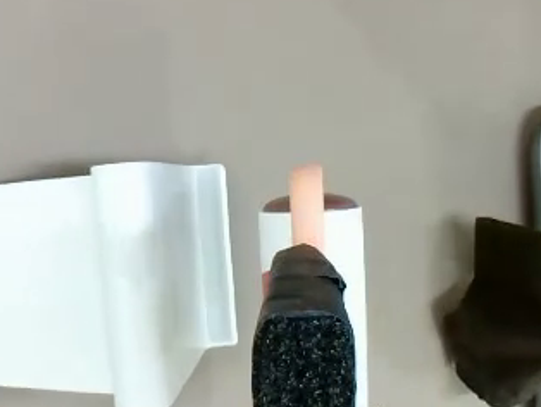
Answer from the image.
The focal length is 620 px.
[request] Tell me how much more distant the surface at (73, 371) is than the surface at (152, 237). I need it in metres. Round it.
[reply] 0.04 m
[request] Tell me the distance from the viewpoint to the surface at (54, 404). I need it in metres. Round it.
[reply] 0.28 m
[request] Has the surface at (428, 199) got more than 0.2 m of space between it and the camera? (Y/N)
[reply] Y
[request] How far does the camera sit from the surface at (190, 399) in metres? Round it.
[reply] 0.32 m
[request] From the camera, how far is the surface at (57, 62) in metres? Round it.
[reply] 0.28 m
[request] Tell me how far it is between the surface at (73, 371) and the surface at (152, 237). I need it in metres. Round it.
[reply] 0.09 m
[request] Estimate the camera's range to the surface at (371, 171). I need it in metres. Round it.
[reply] 0.38 m
